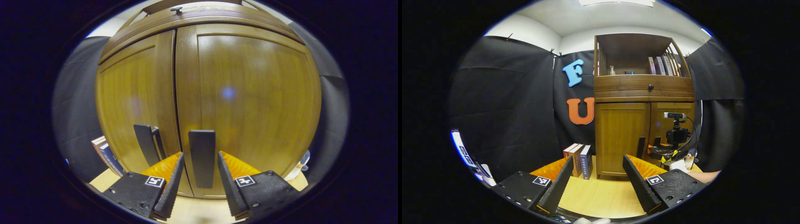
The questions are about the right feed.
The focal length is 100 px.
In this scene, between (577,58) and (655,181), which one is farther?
(577,58)

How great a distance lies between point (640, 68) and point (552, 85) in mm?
863

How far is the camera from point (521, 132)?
0.61 m

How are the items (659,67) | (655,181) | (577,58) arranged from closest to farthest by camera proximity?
1. (655,181)
2. (659,67)
3. (577,58)

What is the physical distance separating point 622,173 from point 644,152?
0.22 m

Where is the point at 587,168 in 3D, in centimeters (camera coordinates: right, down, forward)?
(-7.2, 38.3, 52.0)

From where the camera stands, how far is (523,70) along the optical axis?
1.953 ft

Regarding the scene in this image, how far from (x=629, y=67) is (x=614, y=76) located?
422 mm

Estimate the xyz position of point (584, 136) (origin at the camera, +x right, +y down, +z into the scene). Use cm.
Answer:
(-15.7, 26.6, 99.0)

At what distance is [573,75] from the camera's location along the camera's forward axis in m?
0.95

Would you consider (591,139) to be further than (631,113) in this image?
Yes

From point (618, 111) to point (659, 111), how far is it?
0.20m

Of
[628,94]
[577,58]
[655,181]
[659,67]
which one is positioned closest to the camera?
[655,181]

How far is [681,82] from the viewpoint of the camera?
13.86 inches

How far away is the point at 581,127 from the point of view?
38.83 inches

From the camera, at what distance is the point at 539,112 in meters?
0.78

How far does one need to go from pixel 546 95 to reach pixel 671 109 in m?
0.99

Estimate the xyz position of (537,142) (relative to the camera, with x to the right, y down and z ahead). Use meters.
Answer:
(-0.554, 0.289, 0.723)

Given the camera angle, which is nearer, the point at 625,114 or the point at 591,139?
the point at 625,114

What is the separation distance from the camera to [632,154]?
17.98 inches

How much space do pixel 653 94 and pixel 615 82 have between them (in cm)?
18.6

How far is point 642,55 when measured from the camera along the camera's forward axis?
0.66 m

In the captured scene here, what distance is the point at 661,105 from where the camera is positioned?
0.40 meters
